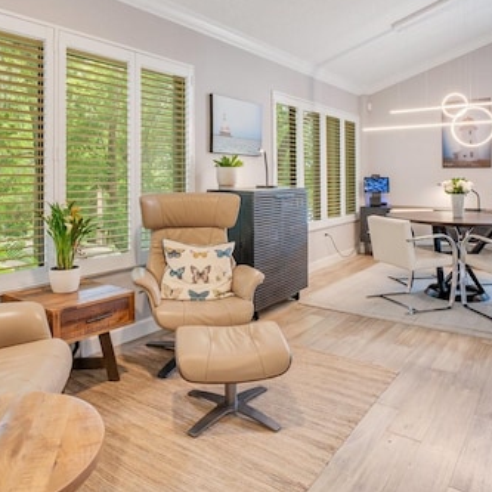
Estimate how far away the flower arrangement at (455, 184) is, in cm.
448.8
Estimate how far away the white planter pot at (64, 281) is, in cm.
263.1
